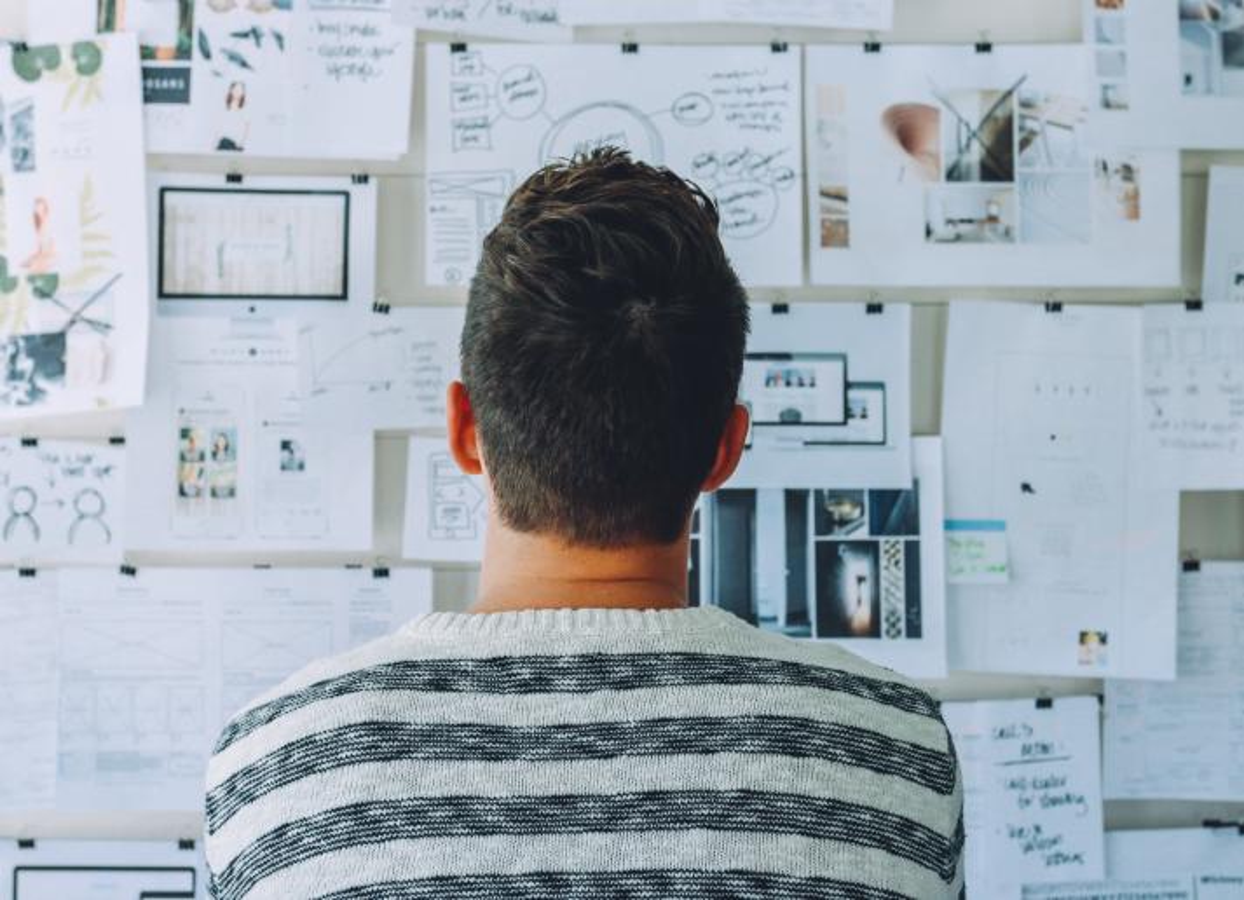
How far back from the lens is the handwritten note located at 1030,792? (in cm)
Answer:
roughly 203.8 centimetres
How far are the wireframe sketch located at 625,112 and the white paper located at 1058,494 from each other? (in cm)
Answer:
roughly 66.3 centimetres
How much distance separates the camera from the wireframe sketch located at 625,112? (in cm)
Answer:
roughly 202.0 centimetres
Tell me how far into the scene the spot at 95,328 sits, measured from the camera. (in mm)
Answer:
roughly 2014 millimetres
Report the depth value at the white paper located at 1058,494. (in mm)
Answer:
roughly 2041 millimetres
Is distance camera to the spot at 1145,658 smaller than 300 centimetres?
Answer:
yes
